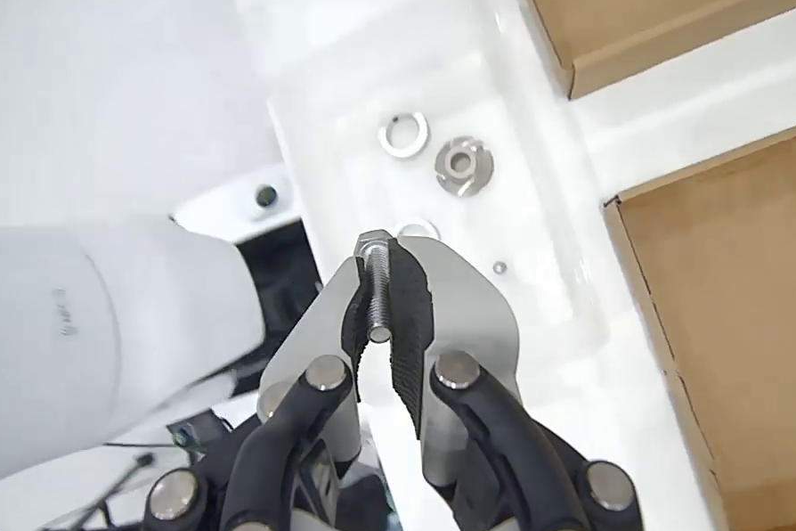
Query: narrower than 10 cm, the flanged silver nut?
A. Yes
B. No
Result: A
